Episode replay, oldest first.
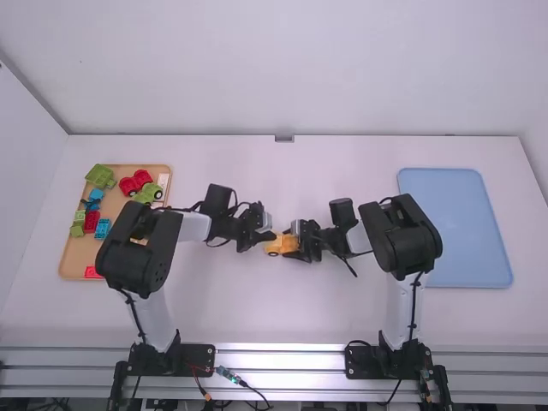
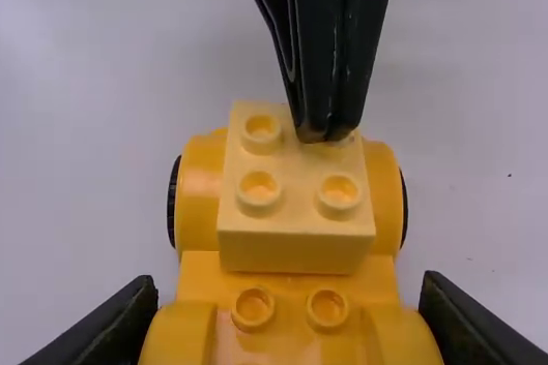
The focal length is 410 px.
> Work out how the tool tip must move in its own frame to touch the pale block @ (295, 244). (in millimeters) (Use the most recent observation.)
Travel 1 mm right, 17 mm up and 2 mm back.
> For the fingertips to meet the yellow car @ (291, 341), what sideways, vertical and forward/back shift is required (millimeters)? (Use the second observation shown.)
The move is 0 mm right, 1 mm down and 12 mm back.
